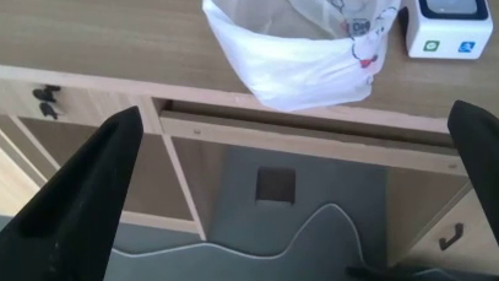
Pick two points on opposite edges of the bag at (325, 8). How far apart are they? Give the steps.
Physical size ~ 22.1 cm
Edges: (202, 8), (396, 8)
Size in the image = 396 - 202 = 194 px
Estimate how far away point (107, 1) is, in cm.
58.8
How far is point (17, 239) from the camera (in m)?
0.081
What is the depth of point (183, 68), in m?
0.517
